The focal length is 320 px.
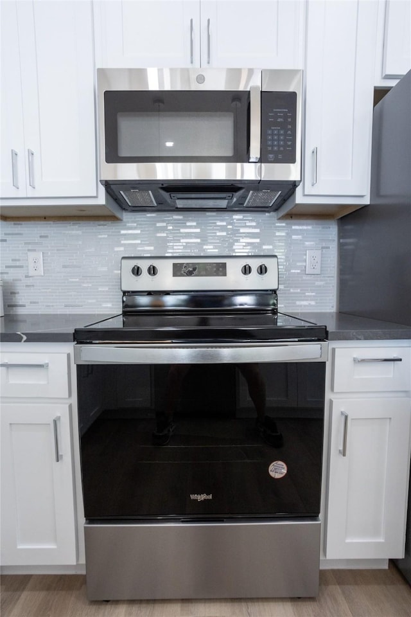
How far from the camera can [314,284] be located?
1.56 metres

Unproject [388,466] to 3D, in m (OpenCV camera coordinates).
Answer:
(0.62, 0.54, 1.07)

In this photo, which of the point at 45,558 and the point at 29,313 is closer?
the point at 45,558

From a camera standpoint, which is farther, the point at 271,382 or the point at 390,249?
the point at 390,249

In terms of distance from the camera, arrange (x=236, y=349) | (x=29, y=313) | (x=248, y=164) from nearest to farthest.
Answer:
(x=236, y=349) → (x=248, y=164) → (x=29, y=313)

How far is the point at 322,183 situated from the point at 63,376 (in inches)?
47.0

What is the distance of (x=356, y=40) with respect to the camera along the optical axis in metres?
1.19

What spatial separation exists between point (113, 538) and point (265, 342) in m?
0.81

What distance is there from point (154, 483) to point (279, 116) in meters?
1.35

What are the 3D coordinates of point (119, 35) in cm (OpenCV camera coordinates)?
(-32, -102, 118)

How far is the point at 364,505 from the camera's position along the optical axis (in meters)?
1.08

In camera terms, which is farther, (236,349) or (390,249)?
(390,249)

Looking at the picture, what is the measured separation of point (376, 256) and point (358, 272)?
124 millimetres

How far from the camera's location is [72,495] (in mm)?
1051

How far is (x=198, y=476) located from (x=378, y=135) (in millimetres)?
1428

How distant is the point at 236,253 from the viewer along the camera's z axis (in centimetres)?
153

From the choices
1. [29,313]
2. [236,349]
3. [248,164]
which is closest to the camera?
[236,349]

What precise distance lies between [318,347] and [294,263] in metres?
0.65

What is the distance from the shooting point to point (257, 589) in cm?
105

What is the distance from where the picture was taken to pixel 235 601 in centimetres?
106

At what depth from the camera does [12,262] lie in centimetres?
153

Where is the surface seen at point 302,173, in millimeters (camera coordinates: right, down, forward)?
(383, -536, 1251)

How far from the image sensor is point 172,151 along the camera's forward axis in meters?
1.16
